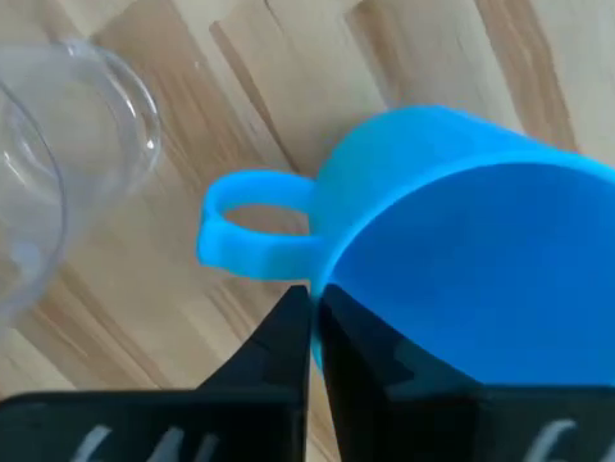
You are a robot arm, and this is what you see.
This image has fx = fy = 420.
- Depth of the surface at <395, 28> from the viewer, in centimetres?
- approx. 15.8 cm
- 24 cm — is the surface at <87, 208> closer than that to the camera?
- yep
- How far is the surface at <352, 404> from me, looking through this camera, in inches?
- approx. 2.9 in
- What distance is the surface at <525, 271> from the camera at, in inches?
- approx. 5.0 in
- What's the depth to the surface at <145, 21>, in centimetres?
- approx. 15.4 cm
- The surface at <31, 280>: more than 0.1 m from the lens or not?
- yep
